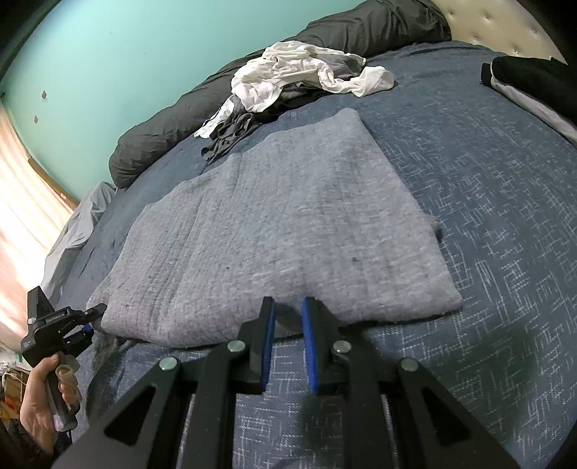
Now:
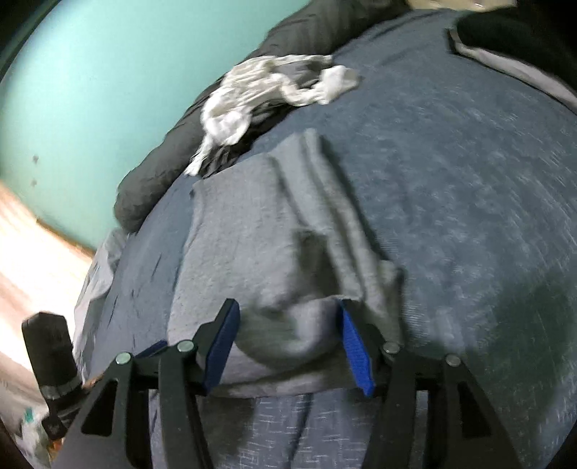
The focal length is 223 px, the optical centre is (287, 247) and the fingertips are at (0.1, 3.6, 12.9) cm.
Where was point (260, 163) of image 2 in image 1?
[299, 132]
